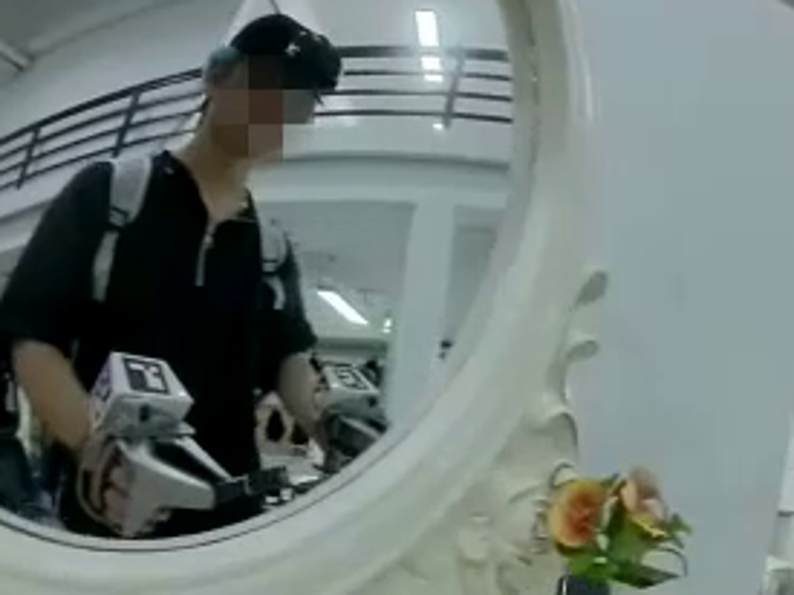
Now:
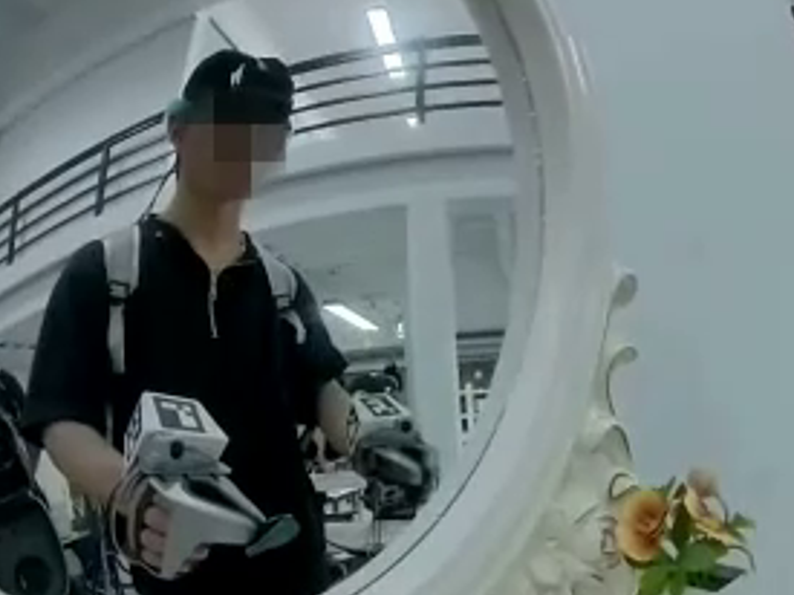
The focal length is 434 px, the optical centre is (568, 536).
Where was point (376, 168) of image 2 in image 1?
[393, 163]
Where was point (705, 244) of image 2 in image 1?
[688, 273]
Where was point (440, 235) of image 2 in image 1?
[442, 239]
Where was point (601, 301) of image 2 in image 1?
[569, 293]
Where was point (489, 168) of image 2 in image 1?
[502, 184]
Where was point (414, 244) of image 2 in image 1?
[416, 243]
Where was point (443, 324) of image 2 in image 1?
[429, 327]
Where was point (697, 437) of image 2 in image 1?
[653, 457]
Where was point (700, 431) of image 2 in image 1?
[657, 452]
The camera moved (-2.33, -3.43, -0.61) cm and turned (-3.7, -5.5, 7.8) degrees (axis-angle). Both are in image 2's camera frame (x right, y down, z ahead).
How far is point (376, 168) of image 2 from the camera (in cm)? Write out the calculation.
In image 1: (393, 163)
Lens distortion: too large to triangulate
Estimated depth ≈ 207.1 cm
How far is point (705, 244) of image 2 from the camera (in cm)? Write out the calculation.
In image 1: (688, 273)
Lens distortion: too large to triangulate
Estimated depth ≈ 57.5 cm
